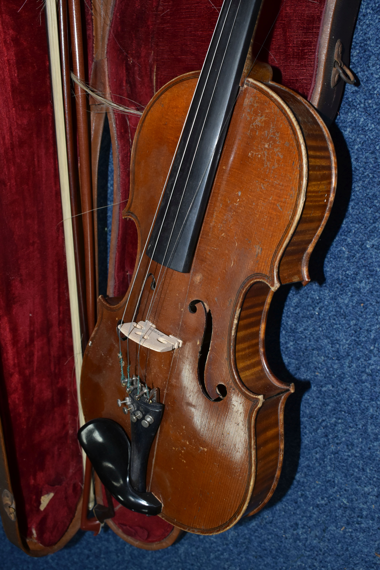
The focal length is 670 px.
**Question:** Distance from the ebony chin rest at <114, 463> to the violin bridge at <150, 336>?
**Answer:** 0.093m

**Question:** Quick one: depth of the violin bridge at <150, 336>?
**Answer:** 0.443m

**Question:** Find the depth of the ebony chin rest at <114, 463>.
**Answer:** 0.458m

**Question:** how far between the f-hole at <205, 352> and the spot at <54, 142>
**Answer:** 0.197m

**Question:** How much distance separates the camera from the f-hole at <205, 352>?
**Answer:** 0.437m

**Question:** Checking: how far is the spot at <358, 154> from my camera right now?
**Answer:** 0.459m

